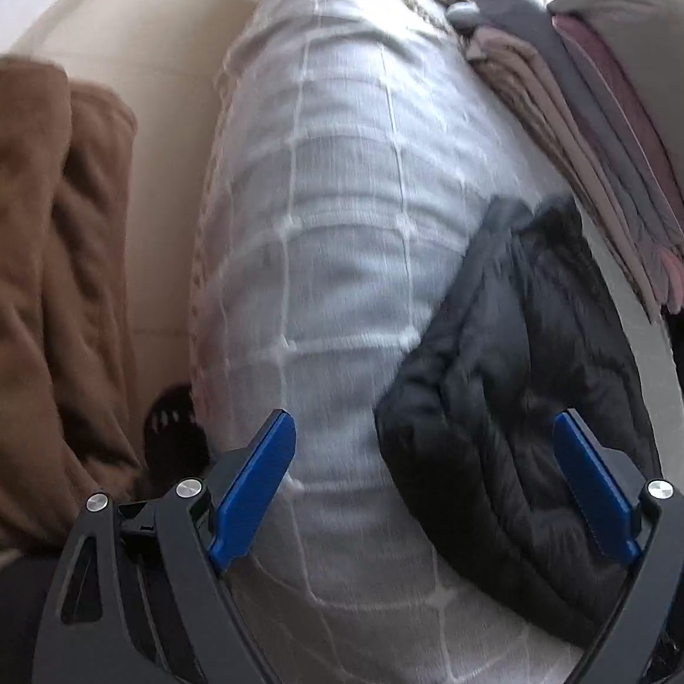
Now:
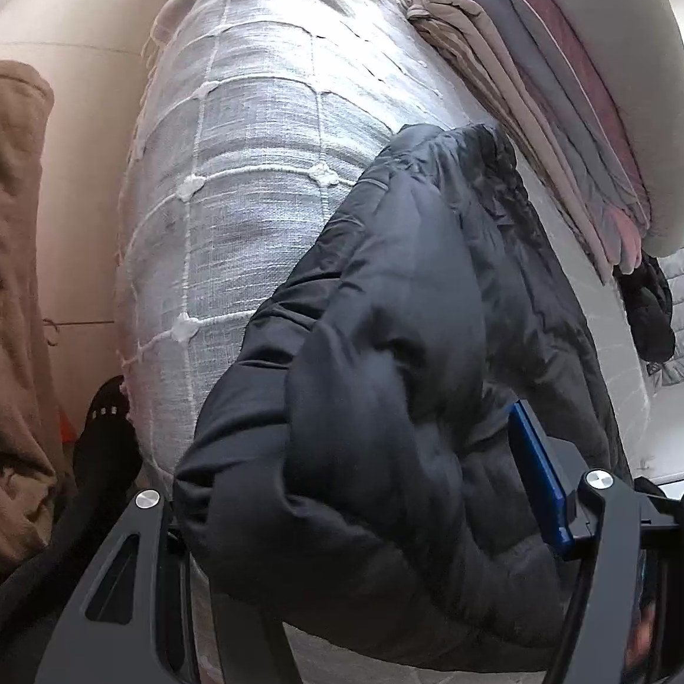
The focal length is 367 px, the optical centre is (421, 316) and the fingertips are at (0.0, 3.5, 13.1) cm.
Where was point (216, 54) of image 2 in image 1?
[302, 104]
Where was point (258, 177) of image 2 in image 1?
[351, 230]
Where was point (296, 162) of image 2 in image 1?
[382, 214]
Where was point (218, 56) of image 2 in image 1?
[303, 106]
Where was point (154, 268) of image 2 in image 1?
[250, 296]
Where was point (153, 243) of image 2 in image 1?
[250, 274]
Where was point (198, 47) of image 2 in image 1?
[282, 95]
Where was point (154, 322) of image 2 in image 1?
[249, 342]
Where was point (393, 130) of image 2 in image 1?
[462, 184]
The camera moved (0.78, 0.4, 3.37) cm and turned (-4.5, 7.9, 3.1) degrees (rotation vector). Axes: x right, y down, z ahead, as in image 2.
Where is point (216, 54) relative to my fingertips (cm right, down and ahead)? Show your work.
Match in image 1: (302, 104)
Lens distortion: too large to triangulate
Depth by eye ≈ 15.9 cm
Right of the camera ≈ -12.9 cm
Down from the camera ≈ -16.5 cm
Offset = (right, down, depth) - fingertips = (-12.9, -16.5, 15.9) - (0.0, 3.5, 13.1) = (-12.9, -20.0, 2.8) cm
Between the fingers? no
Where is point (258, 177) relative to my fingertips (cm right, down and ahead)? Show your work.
Match in image 1: (351, 230)
Lens distortion: too large to triangulate
Depth by eye ≈ 15.0 cm
Right of the camera ≈ -7.6 cm
Down from the camera ≈ -6.5 cm
Offset = (right, down, depth) - fingertips = (-7.6, -6.5, 15.0) - (0.0, 3.5, 13.1) = (-7.6, -10.0, 1.9) cm
Between the fingers? no
